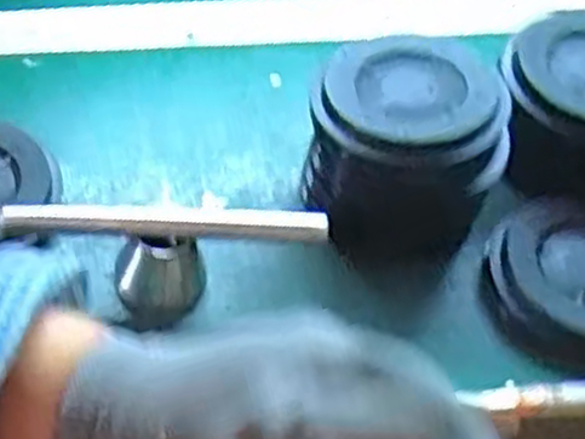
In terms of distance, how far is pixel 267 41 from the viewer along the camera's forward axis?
0.745m

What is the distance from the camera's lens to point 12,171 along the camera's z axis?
2.023ft

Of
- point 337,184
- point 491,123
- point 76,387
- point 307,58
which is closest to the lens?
point 76,387

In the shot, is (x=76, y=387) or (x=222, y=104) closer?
(x=76, y=387)

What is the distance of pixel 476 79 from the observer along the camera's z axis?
1.943 ft

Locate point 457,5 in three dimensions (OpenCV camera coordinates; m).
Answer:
(0.136, -0.181, 0.793)

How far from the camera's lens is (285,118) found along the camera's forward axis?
68.8 cm

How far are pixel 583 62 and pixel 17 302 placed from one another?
49.3 centimetres

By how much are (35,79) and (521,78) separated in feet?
1.193

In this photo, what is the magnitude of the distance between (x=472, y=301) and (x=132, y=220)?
245mm

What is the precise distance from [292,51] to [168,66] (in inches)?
3.91

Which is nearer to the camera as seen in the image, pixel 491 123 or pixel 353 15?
pixel 491 123

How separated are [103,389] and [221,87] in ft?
1.489

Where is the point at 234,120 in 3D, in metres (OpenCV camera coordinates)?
(-0.045, -0.075, 0.692)

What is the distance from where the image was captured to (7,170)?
2.019ft

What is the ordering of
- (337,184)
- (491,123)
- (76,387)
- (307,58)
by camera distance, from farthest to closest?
(307,58)
(337,184)
(491,123)
(76,387)

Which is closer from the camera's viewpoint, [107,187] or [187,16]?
[107,187]

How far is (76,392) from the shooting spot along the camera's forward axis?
0.938 ft

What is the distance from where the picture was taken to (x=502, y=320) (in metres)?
0.655

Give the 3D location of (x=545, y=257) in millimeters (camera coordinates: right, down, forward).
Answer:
(168, 26, 643)

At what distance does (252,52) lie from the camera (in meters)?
0.733

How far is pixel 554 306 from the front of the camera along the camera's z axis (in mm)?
623

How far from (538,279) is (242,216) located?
0.210 meters
